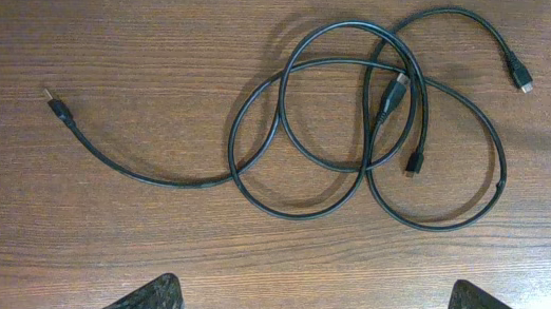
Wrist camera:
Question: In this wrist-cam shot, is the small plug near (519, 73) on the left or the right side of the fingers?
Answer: right

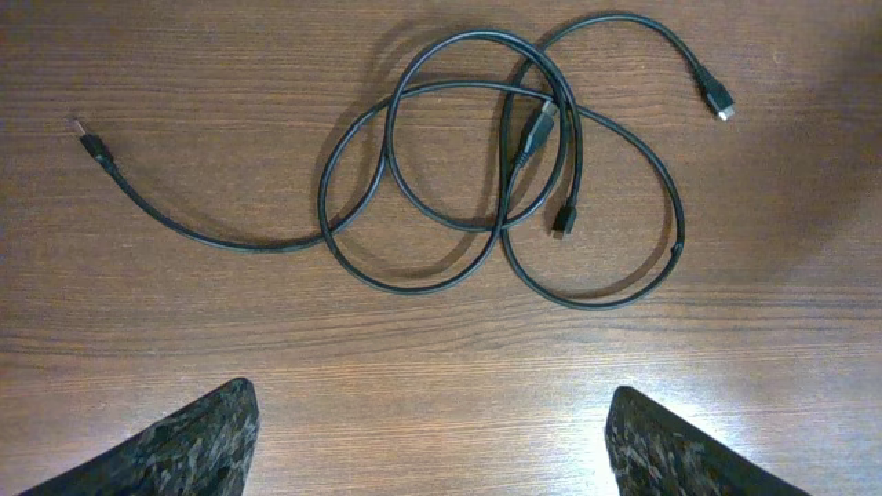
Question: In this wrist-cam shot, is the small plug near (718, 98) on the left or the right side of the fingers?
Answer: right

